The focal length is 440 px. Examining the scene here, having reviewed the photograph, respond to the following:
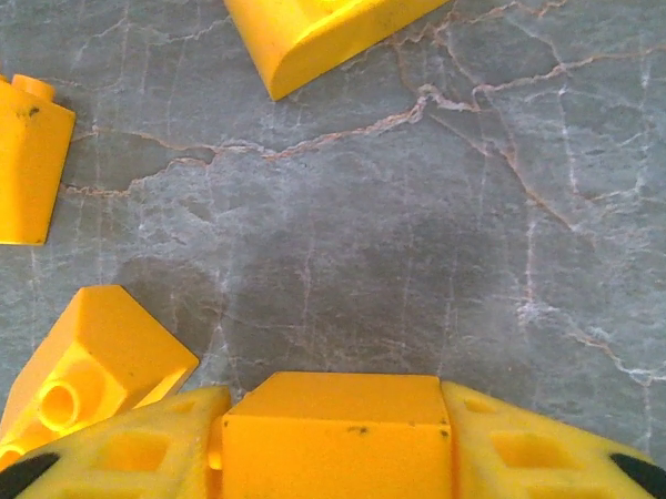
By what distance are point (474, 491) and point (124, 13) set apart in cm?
14.0

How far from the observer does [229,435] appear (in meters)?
0.075

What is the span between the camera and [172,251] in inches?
4.44

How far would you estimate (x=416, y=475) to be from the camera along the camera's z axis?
0.231 ft

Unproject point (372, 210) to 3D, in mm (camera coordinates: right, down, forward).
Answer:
(9, -9, 103)

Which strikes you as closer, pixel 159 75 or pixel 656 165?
pixel 656 165

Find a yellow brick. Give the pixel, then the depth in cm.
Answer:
(332, 408), 7.9 cm

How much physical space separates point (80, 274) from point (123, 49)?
0.063 m

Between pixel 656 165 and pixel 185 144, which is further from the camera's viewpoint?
pixel 185 144

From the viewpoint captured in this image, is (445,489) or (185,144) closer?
(445,489)

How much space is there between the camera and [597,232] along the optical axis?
93 millimetres

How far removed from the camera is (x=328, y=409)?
0.078 meters

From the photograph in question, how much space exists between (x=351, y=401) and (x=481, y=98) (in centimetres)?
7.2

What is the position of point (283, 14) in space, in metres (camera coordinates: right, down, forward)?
(-0.010, -0.048, 0.088)

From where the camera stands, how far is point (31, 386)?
93 mm

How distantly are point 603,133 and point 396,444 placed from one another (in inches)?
3.06

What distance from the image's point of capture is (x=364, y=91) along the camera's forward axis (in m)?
0.104

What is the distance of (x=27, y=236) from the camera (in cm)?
11.4
